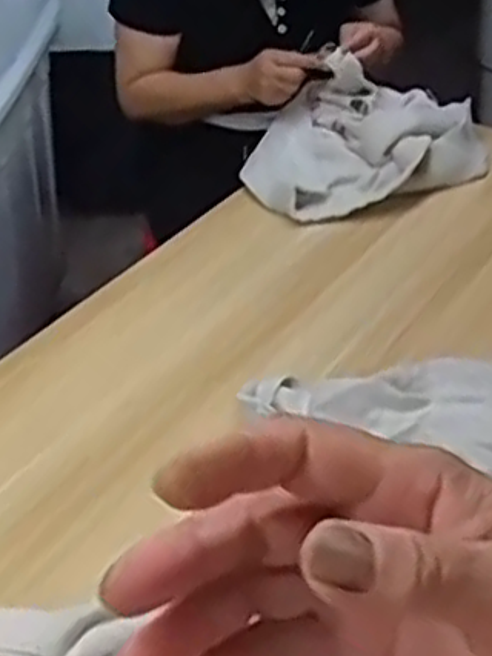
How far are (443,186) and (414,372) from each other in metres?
0.448

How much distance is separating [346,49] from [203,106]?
0.886 ft

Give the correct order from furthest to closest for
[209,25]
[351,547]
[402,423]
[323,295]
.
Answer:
1. [209,25]
2. [323,295]
3. [402,423]
4. [351,547]

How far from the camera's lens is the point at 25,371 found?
40.08 inches

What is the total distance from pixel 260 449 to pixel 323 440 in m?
0.020

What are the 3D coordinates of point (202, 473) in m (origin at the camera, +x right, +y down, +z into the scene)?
(-0.011, 0.037, 0.262)

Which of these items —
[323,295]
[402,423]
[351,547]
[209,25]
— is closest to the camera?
[351,547]

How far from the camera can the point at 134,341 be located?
109.2cm

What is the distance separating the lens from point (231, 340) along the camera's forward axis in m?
1.188

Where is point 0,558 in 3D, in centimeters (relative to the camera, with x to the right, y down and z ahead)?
(-23.5, 22.1, 99.7)

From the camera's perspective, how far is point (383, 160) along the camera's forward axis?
1344 millimetres

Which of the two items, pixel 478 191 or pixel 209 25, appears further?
pixel 209 25

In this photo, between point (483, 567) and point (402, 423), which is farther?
point (402, 423)

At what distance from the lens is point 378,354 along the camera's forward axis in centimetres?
126.7

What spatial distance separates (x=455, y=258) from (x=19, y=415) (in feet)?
2.020

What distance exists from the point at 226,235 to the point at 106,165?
1080mm

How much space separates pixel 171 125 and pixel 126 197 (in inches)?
27.82

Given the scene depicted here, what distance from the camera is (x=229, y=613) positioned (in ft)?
0.950

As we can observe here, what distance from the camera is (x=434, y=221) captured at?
132.2 centimetres

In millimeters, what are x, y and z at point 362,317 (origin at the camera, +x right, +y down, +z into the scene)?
(149, -14, 1273)

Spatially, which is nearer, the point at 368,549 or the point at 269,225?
the point at 368,549

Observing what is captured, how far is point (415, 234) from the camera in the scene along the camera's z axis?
4.305 feet

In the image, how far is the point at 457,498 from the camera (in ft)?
0.908
